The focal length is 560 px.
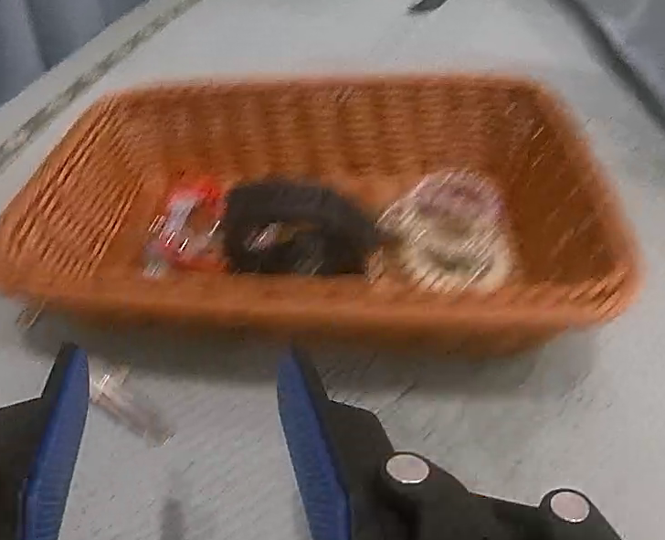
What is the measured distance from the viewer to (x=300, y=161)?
347mm

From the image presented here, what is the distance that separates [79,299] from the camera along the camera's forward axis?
0.203 m

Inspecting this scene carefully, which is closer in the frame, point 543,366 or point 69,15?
point 543,366

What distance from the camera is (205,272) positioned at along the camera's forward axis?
27.1 cm

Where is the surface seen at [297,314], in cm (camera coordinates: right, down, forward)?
(-1.2, 1.5, 19.6)

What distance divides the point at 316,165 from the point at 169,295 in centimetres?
17.2

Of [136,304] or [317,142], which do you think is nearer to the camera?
[136,304]

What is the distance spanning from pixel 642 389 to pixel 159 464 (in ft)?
0.726

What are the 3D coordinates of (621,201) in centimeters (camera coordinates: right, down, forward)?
(20.2, -4.1, 34.9)

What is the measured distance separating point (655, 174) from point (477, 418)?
276 mm

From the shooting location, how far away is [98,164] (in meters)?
0.310

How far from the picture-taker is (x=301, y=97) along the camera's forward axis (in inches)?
13.16

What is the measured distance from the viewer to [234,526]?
7.62 inches

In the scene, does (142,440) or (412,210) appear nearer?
(142,440)

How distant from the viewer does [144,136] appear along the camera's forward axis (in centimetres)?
34.6

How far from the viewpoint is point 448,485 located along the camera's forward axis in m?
0.081

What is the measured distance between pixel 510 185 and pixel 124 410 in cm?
24.6
